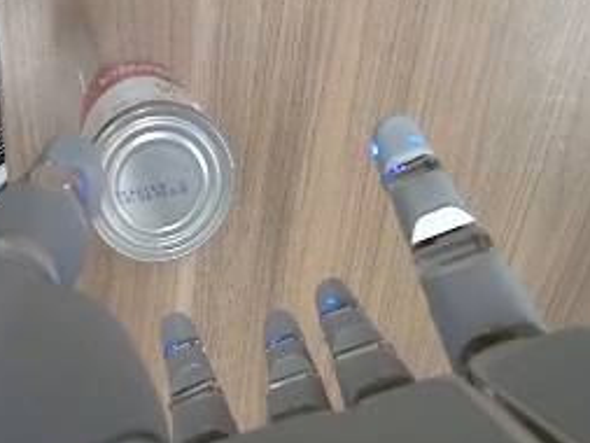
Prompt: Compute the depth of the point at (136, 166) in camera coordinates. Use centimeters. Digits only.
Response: 20.5

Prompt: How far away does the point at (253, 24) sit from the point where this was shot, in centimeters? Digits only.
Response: 30.1

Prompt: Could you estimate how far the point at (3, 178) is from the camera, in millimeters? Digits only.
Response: 777

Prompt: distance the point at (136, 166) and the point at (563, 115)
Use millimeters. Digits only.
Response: 302

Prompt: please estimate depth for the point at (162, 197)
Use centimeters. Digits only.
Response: 21.4

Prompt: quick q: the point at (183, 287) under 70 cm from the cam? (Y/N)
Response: Y

